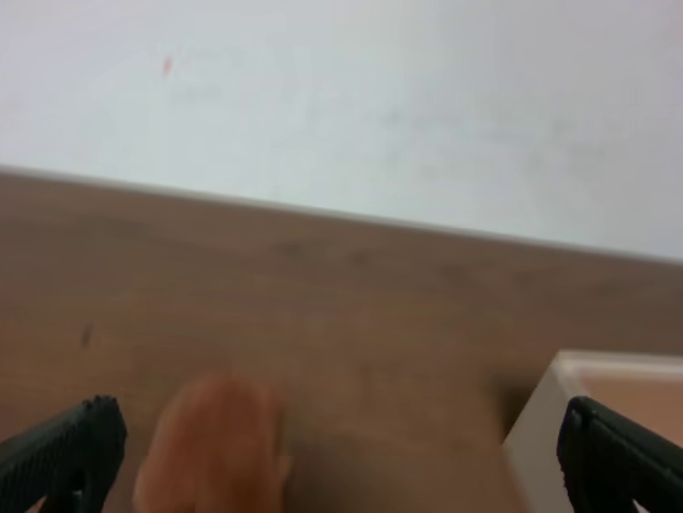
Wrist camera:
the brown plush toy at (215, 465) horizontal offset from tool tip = left 6.5 centimeters
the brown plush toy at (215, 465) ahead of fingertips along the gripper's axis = 10.5 centimeters
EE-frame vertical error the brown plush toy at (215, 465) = down 14.0 centimeters
